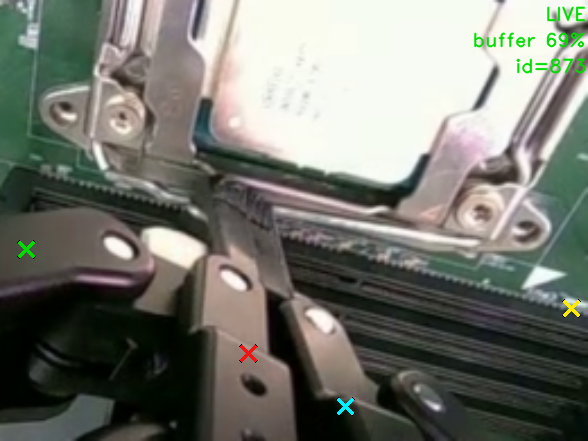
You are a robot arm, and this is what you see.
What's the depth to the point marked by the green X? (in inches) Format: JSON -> {"value_in": 3.9}
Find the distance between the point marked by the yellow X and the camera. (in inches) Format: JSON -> {"value_in": 6.9}
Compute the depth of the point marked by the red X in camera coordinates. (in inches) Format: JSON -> {"value_in": 3.9}
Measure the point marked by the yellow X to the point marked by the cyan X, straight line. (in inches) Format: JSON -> {"value_in": 3.5}
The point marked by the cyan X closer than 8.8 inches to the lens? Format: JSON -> {"value": true}
